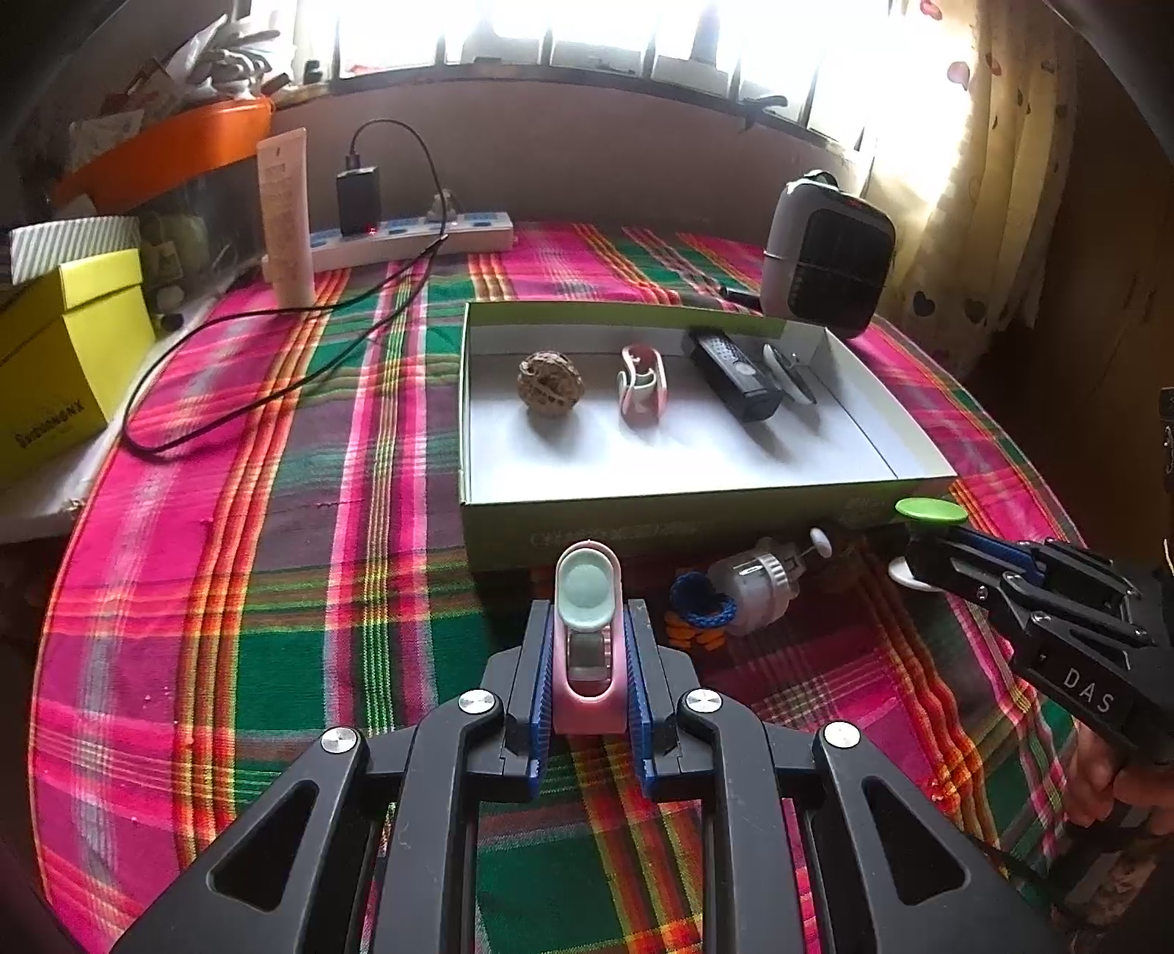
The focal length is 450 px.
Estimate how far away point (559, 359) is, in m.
0.20
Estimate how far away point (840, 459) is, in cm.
22.7
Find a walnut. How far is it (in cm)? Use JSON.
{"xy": [548, 379], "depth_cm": 20.1}
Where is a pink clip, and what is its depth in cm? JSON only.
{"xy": [642, 382], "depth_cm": 22.8}
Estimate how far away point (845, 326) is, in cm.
33.0
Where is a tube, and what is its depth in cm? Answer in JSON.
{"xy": [295, 213], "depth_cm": 22.7}
